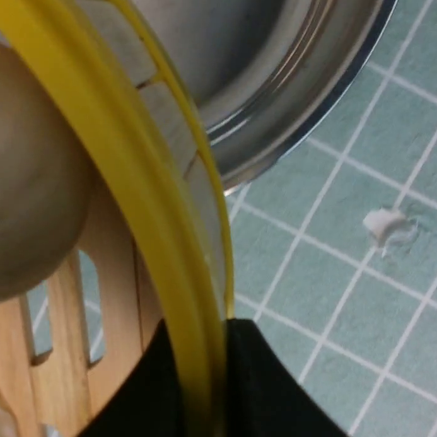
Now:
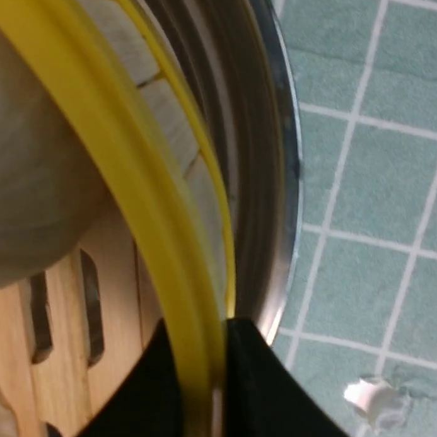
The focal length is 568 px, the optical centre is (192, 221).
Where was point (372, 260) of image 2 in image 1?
[417, 109]
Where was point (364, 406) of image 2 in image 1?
[378, 233]
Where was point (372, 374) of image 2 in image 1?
[391, 206]
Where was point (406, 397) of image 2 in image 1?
[415, 226]
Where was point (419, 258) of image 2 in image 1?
out of view
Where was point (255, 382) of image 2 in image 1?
on the gripper
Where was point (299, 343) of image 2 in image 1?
[341, 167]
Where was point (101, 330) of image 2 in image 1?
moved
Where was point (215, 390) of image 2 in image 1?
on the gripper
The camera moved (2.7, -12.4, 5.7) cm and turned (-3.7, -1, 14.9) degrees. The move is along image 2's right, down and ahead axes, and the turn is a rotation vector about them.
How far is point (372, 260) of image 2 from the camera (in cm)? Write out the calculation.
In image 1: (417, 109)
Lens distortion: small
Without the rotation = (417, 109) rotated by (3.7, 1, -14.9) degrees = (390, 13)
Parallax in y = 13 - 260 = -247 px
Pixels from centre = 13 - 221 = -208 px
Depth = (focal length × move down - pixels from centre × move ahead) / parallax = (568 × (-12.4) - (-208) × 5.7) / (-247) = (-7043.2 - (-1185.6)) / (-247) = -5857.6 / (-247) = 23.7 cm
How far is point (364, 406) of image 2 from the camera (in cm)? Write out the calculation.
In image 1: (378, 233)
Lens distortion: small
Without the rotation = (378, 233) rotated by (3.7, 1, -14.9) degrees = (382, 147)
Parallax in y = 147 - 406 = -259 px
Pixels from centre = 147 - 221 = -74 px
Depth = (focal length × move down - pixels from centre × move ahead) / parallax = (568 × (-12.4) - (-74) × 5.7) / (-259) = (-7043.2 - (-421.8)) / (-259) = -6621.4 / (-259) = 25.6 cm
